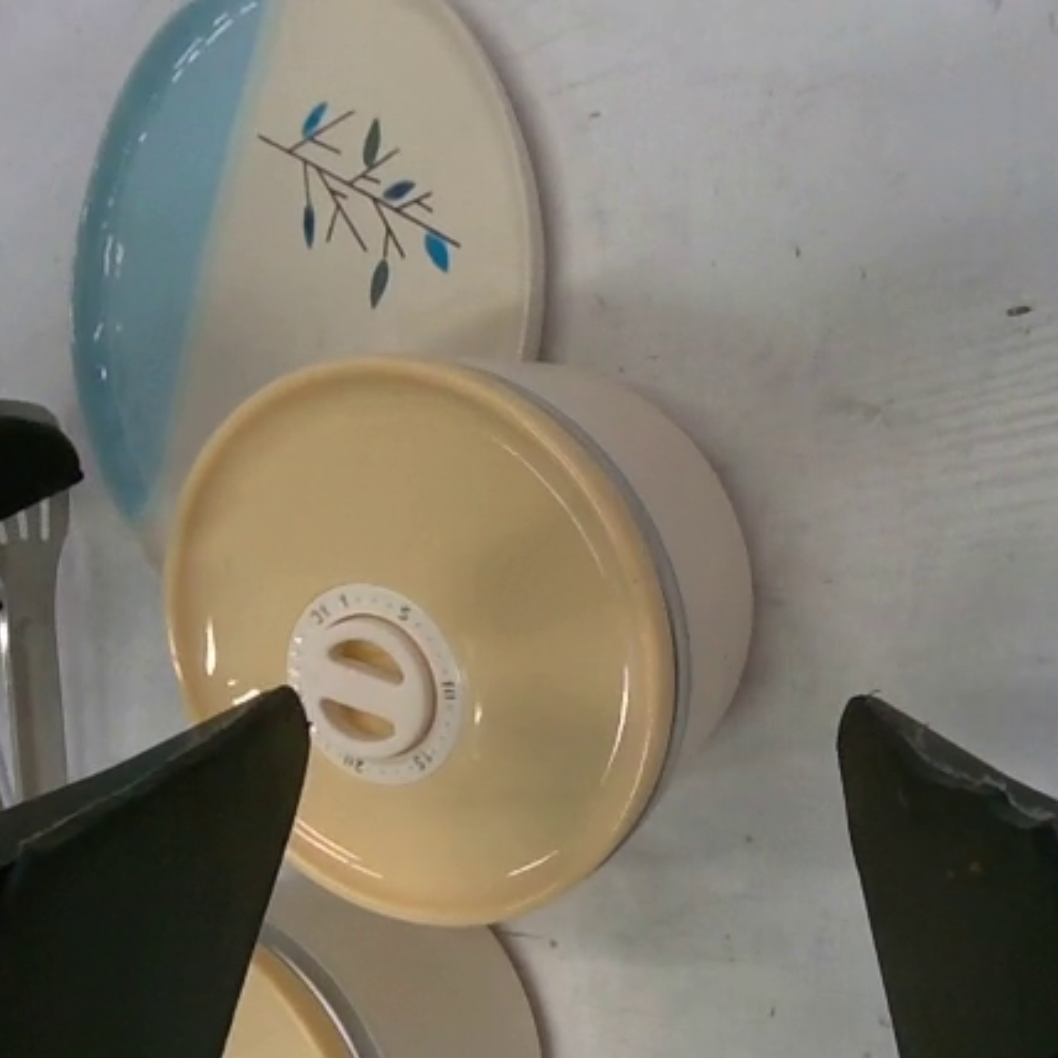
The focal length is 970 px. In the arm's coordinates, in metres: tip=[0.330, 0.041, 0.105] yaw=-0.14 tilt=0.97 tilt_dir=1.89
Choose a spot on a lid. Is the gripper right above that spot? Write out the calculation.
Lid: at (404, 545)
Where the gripper would land: (647, 697)
Error right in the image ≈ -0.050 m
Error up in the image ≈ 0.026 m
Image right, in the arm's axes = (cos(yaw), sin(yaw)) = (cos(-0.14), sin(-0.14)) = (0.990, -0.140)
Image up, in the arm's axes = (-sin(yaw), cos(yaw)) = (0.140, 0.990)
Move = error right × image right + error up × image up = -0.050 × (0.990, -0.140) + 0.026 × (0.140, 0.990) = (-0.046, 0.033) m
Target = tip + move = (0.330, 0.041) + (-0.046, 0.033) = (0.284, 0.074) m
Length of the move = √((-0.046)² + 0.033²) = 0.057 m
Lined up (within 0.02 m)? 0.057 ≥ 0.02, so no
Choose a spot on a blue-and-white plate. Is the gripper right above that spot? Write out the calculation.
Blue-and-white plate: at (310, 186)
Where the gripper would land: (647, 697)
Error right in the image ≈ -0.152 m
Error up in the image ≈ 0.135 m
Image right, in the arm's axes = (cos(yaw), sin(yaw)) = (cos(-0.14), sin(-0.14)) = (0.990, -0.140)
Image up, in the arm's axes = (-sin(yaw), cos(yaw)) = (0.140, 0.990)
Move = error right × image right + error up × image up = -0.152 × (0.990, -0.140) + 0.135 × (0.140, 0.990) = (-0.132, 0.155) m
Target = tip + move = (0.330, 0.041) + (-0.132, 0.155) = (0.198, 0.196) m
Length of the move = √((-0.132)² + 0.155²) = 0.204 m
Lined up (within 0.02 m)? 0.204 ≥ 0.02, so no
